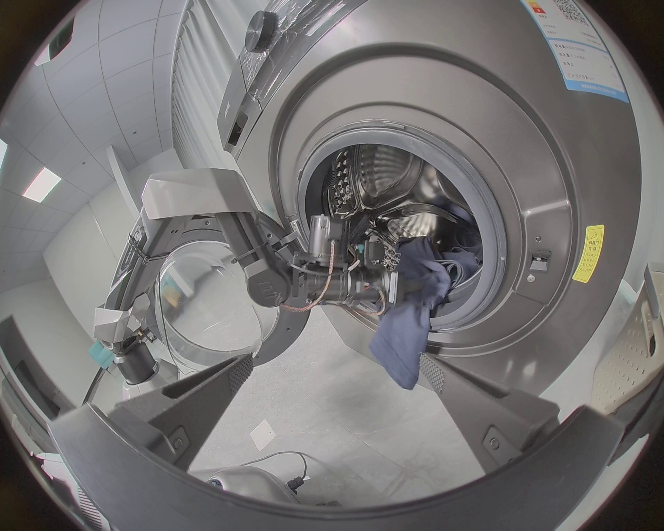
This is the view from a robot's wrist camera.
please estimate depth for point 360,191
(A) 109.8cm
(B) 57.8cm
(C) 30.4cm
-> B
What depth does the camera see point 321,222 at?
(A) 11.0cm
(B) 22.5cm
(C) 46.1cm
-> B
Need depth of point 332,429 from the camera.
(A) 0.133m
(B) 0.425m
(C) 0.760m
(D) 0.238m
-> B
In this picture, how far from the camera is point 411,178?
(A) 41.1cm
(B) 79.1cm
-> A
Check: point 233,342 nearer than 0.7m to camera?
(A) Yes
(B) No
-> A
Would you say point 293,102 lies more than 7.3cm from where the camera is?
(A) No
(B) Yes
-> B
